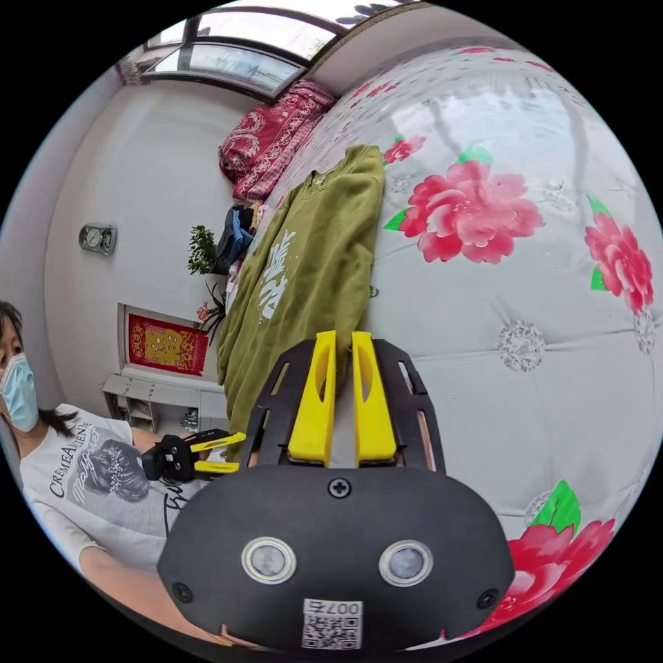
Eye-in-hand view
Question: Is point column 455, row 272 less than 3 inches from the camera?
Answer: no

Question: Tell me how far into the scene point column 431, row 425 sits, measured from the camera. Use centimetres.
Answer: 6.4 centimetres

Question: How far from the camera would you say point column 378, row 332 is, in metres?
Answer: 0.166 metres

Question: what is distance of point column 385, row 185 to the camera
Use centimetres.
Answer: 19.9 centimetres

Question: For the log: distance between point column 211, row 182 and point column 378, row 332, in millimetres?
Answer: 1905 millimetres

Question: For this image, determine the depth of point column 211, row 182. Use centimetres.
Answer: 111.0 centimetres

